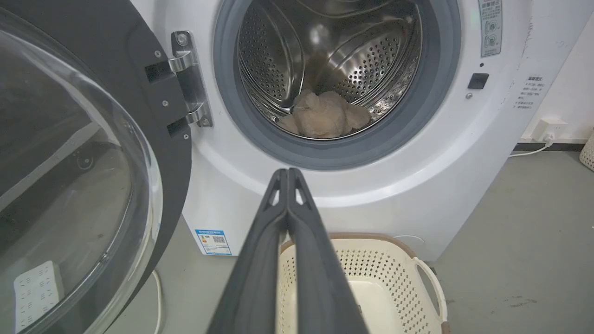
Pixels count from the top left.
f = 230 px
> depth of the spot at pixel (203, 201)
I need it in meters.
0.466 m
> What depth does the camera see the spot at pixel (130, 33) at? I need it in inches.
8.9 in
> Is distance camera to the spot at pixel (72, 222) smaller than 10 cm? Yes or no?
no
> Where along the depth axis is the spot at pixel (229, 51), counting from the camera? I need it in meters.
0.306 m
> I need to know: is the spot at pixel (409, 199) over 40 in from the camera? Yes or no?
no
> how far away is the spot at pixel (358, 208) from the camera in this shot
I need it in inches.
17.7 in
